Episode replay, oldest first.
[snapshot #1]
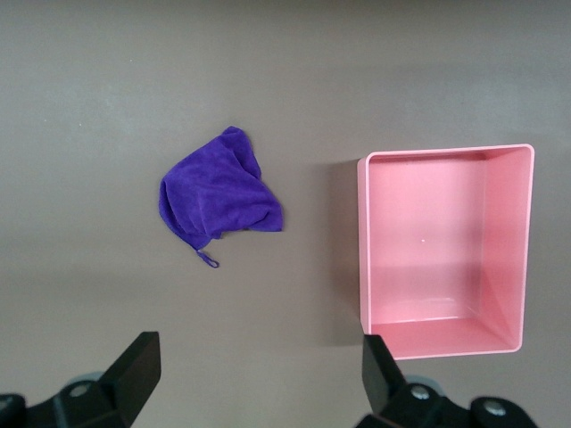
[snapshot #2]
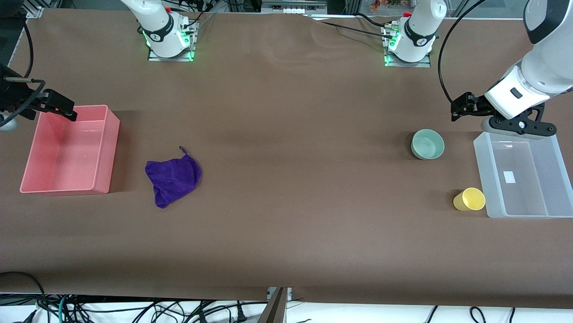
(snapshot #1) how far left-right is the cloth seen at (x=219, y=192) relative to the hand Roughly 3.8 inches to the left.
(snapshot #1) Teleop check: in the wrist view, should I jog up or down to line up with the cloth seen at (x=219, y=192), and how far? Roughly 2.0 inches up.
